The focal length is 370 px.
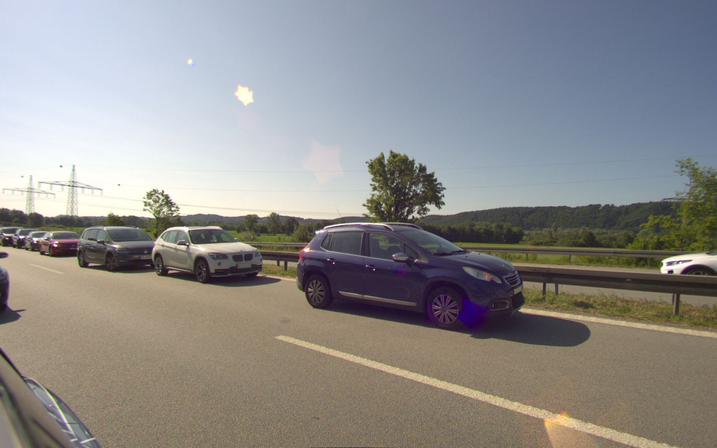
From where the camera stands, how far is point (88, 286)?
1001cm

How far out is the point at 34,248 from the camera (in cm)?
2729

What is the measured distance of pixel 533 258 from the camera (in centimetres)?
2256

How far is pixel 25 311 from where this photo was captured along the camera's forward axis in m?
6.90

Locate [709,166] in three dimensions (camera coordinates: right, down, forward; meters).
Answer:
(17.93, -2.76, 18.72)

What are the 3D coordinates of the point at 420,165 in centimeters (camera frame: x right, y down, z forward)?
(558, -461, 3089)

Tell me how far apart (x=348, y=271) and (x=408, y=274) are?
118 cm

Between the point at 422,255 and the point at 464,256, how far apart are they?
0.63 meters

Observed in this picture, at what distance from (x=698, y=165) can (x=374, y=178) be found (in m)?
20.5

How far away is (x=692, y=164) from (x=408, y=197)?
17.4 m

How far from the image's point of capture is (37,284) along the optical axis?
34.7ft

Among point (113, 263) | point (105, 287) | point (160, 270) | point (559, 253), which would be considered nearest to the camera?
point (105, 287)

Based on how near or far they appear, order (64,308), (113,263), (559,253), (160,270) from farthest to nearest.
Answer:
1. (559,253)
2. (113,263)
3. (160,270)
4. (64,308)

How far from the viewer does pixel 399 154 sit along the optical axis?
32.1m

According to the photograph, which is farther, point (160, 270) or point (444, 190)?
point (444, 190)

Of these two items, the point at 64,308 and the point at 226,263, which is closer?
the point at 64,308

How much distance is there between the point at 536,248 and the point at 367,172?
1637 centimetres

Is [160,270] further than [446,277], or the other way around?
[160,270]

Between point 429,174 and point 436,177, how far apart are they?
0.64 m

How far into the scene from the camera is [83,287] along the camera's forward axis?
9.95 metres

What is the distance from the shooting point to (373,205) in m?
29.5

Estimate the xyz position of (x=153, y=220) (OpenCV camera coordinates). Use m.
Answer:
(-34.70, -0.30, 64.75)

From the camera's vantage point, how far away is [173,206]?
6427 cm
